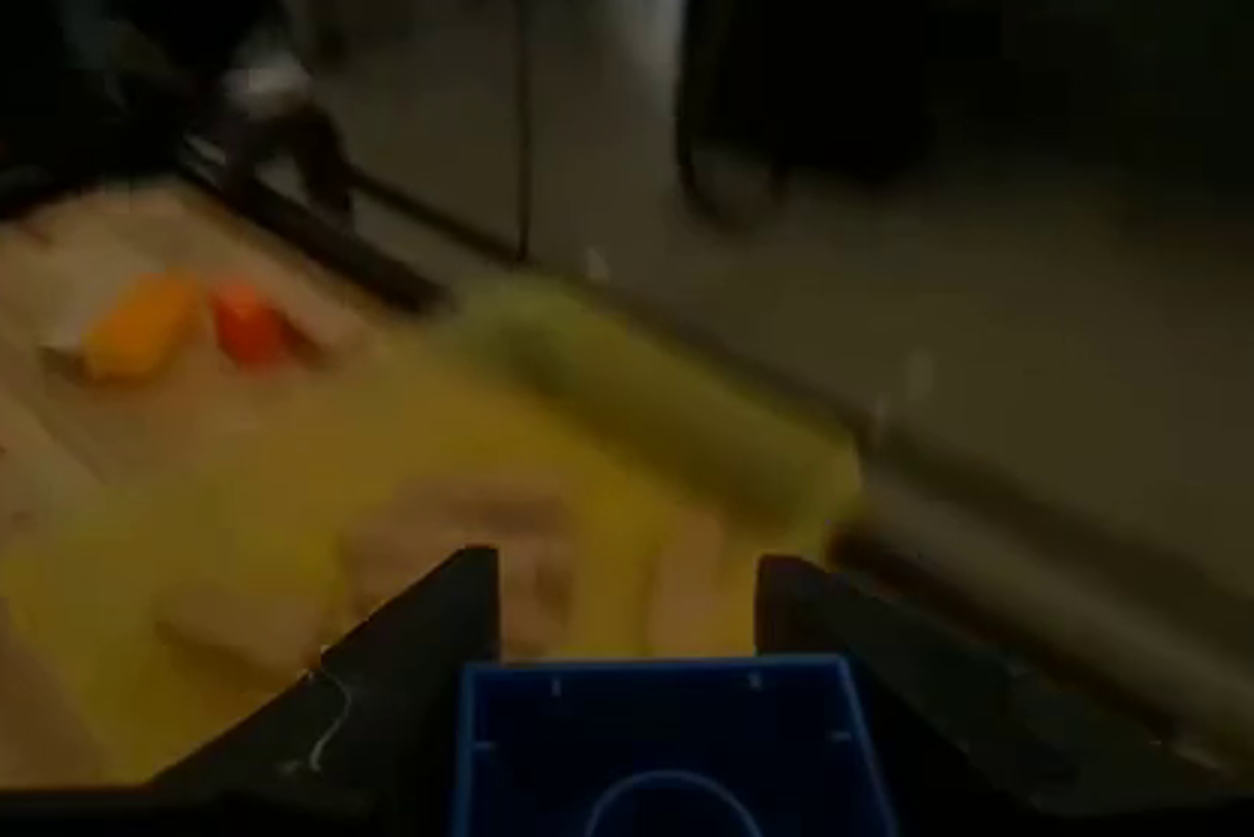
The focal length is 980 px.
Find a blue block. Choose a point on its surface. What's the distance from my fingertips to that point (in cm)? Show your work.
Where the fingertips would meet: at (639, 586), depth ≈ 10.9 cm
Blue block: at (661, 823), depth ≈ 7.6 cm
Ahead = object depth - fingertip depth = 7.6 - 10.9 = -3.3 cm
Right of the fingertips ≈ -0.1 cm
Down from the fingertips ≈ 1.3 cm
Straight-line distance = √(ahead² + right² + down²) = √((-3.3)² + (-0.1)² + 1.3²) = 3.5 cm
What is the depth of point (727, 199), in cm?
244.8
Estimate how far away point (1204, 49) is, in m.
2.432
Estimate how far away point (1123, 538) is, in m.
1.601
